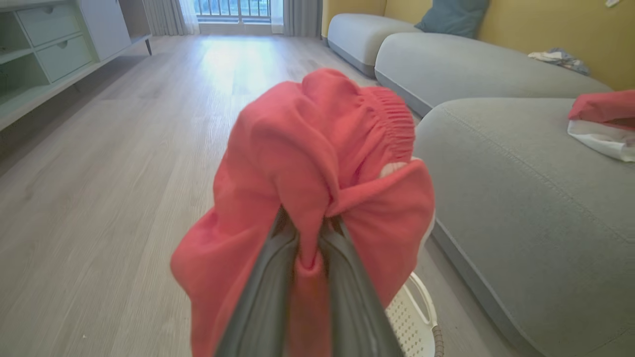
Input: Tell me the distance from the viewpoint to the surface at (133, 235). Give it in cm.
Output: 64.9 cm
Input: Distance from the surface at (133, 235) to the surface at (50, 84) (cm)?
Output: 90.7 cm
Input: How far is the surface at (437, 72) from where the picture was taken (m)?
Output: 1.139 m
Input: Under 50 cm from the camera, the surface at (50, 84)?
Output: no
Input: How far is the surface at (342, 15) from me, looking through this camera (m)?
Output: 2.338 m
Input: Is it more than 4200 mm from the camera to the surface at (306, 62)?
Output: no
